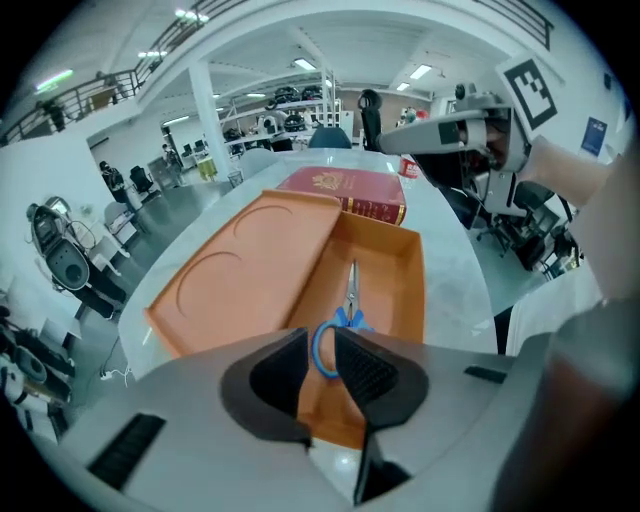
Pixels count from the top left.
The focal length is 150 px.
Query: How much farther than the scissors at pixel (325, 353) is the point at (456, 282) from the camera? Report lengths in centimetres. No need to be exact. Don't use digits.
Result: five centimetres
Query: Estimate how far from the lens the point at (236, 130) is. Report lengths in centimetres. No need to be exact. Don't use digits.
Result: two hundred ten centimetres
Query: Between the point at (330, 289) and the point at (300, 144), how far is it? Report lengths in centimetres. No need to be exact. Don't use digits.
Result: three hundred fifty-five centimetres
Query: What's the front-to-back distance from the point at (188, 264) to the point at (201, 172), relative to the camera? Report lengths in centimetres. No need to be exact. Don't use digits.
Result: two hundred seventy-eight centimetres
Query: What's the spatial distance between the point at (456, 282) and the point at (188, 264)? Report lengths in centimetres. No need to be exact. Don't use digits.
Result: thirty-eight centimetres
